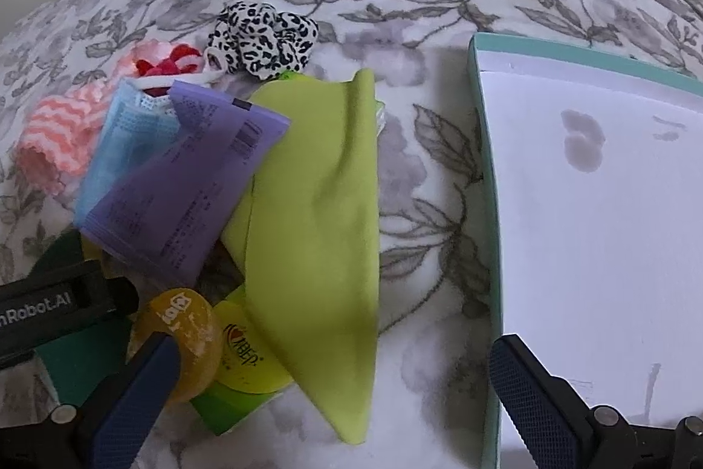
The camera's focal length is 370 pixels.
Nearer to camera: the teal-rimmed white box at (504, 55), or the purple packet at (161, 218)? The purple packet
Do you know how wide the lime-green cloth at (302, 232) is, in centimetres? Around 5.9 centimetres
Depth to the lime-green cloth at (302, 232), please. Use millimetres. Around 158 millimetres
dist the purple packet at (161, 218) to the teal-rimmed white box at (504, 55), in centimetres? Around 20.4 centimetres
